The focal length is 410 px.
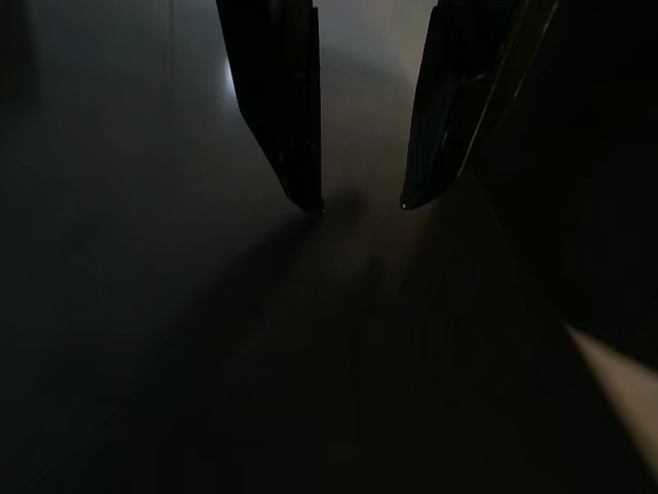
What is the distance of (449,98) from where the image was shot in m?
0.07

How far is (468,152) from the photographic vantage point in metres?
0.08
